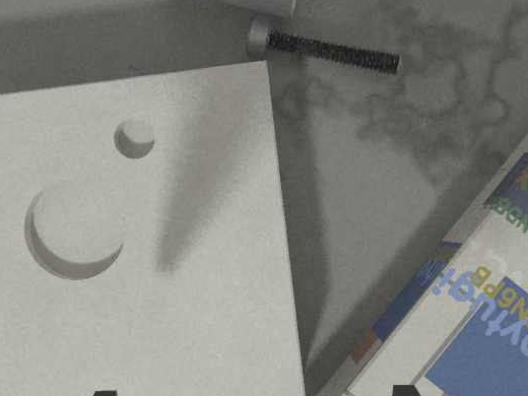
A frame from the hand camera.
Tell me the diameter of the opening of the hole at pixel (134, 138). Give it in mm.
10 millimetres.
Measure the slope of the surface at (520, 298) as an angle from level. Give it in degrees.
0°.
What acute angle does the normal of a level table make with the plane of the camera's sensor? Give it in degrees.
88°.
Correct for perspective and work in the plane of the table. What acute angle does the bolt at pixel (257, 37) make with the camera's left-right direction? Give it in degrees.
12°.
